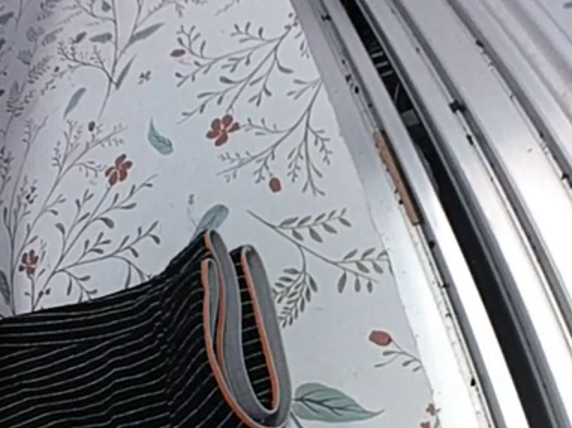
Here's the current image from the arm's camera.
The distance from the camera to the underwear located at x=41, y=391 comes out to 8 in.
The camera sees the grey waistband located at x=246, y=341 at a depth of 7 in.
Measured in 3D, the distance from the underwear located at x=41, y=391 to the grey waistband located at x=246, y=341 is 4 in.
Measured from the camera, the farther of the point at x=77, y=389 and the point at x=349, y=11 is the point at x=349, y=11.
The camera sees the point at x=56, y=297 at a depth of 10 in.
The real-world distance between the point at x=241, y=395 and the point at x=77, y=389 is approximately 4 in.
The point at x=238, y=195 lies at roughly 9 in from the camera.
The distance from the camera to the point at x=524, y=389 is 7 in.
